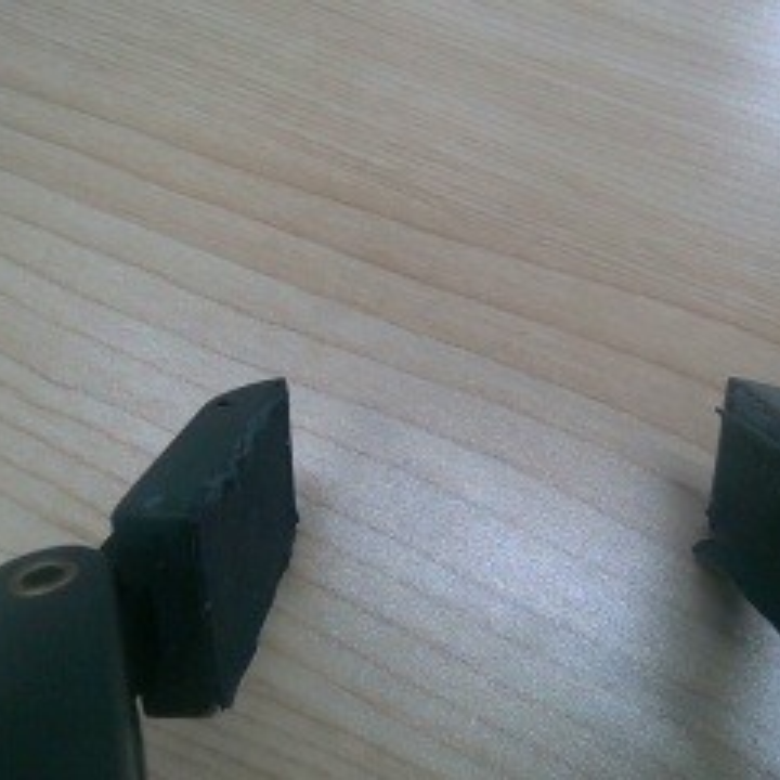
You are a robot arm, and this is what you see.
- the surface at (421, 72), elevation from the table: 0.0 centimeters
